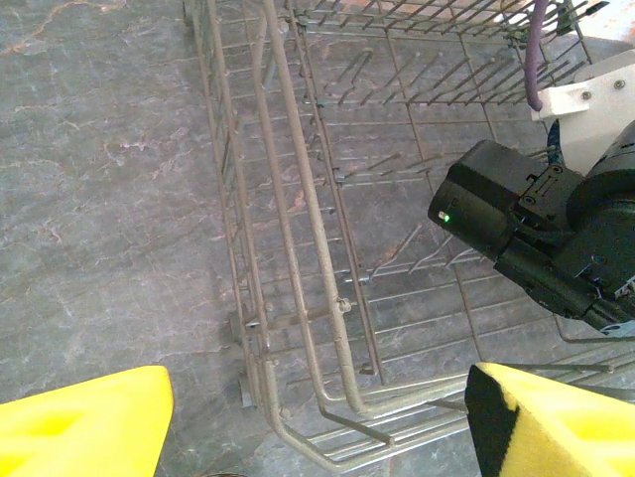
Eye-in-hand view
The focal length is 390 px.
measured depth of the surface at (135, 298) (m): 0.336
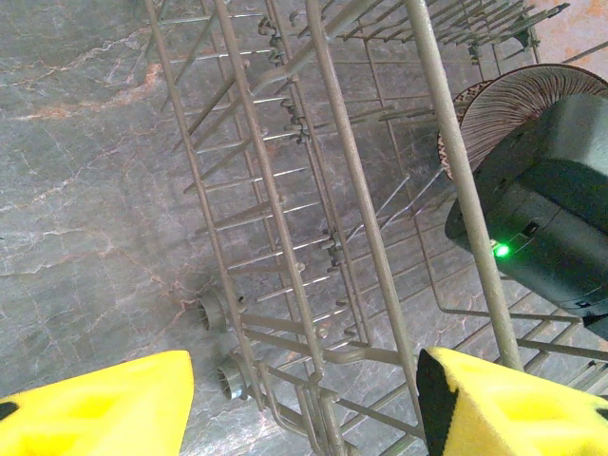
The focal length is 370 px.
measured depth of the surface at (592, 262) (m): 0.128
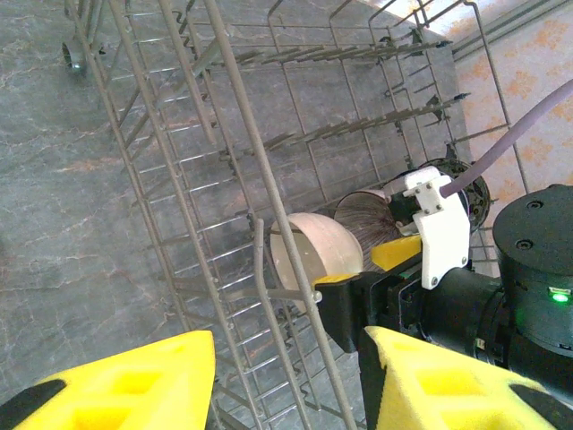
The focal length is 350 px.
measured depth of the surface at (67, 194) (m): 0.315
